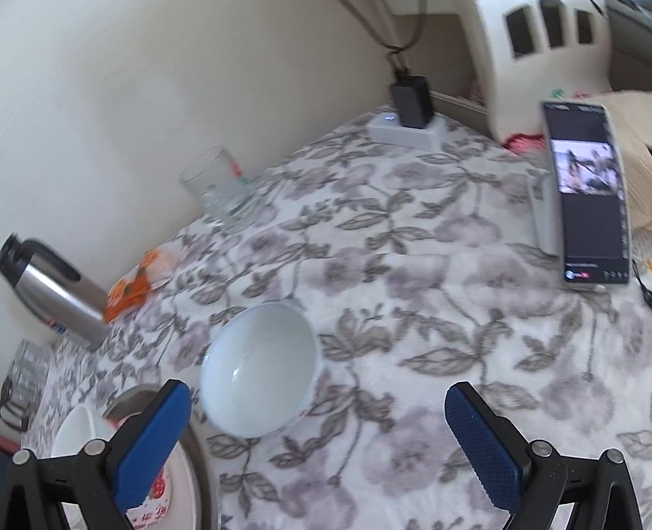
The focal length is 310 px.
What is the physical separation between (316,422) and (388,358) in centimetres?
8.0

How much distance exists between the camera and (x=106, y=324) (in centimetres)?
43.3

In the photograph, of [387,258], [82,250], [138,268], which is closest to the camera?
[387,258]

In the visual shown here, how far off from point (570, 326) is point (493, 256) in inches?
3.75

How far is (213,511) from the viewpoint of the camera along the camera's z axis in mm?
152

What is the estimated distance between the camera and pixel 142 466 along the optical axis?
0.203 ft

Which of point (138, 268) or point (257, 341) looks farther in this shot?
point (138, 268)

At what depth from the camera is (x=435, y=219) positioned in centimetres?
30.5

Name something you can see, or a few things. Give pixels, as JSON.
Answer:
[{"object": "propped phone", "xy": [588, 191]}]

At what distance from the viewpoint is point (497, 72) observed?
26.3 cm

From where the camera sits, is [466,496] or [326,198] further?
[326,198]

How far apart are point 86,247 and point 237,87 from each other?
0.448 m

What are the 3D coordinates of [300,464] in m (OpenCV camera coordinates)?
(-0.020, 0.160, 0.209)

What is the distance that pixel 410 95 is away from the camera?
33.3 cm

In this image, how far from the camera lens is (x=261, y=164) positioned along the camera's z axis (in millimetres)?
558

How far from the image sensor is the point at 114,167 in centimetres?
45.1

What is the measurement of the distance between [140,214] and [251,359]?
44.3 cm

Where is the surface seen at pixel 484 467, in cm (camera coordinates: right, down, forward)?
(4.9, 5.9, 6.8)
